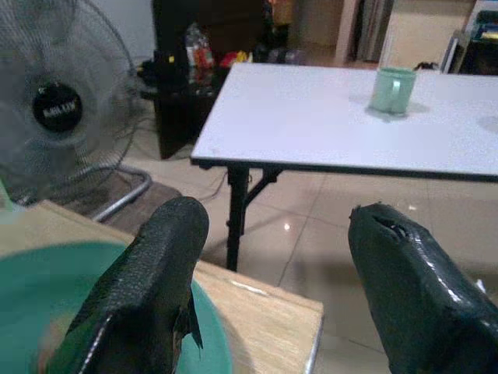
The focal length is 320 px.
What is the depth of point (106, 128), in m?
0.745
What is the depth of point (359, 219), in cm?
9.5
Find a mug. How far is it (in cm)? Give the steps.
Pixel: (394, 82)
Edge pixels: (387, 112), (398, 68)
Apparent span = sqrt((398 - 387)**2 + (112 - 68)**2) = 45 px
Real span ~ 9.3 cm
Depth = focal length * real span / apparent span = 320 * 9.3 / 45 = 66.1 cm
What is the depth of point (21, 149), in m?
0.591
